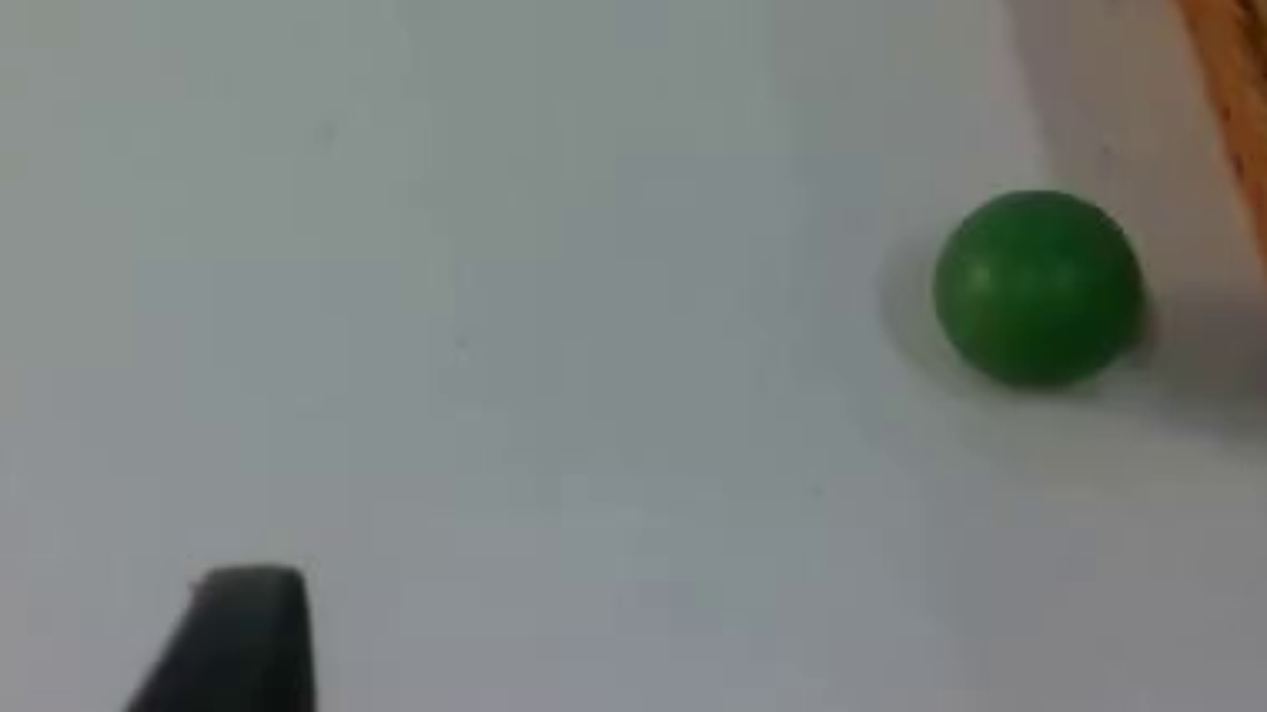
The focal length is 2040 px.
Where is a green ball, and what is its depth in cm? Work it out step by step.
Position in the image: (1038, 292)
Opposite edges: (981, 205), (1095, 374)
Size in pixels = √((1095 - 981)² + (374 - 205)²) = 204 px
Physical size ≈ 4.4 cm
Depth = focal length · physical size / size in pixels = 2040 · 4.4 / 204 = 44.0 cm
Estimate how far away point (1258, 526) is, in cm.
44.3
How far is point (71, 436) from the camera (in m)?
0.457
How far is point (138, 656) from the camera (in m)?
0.422
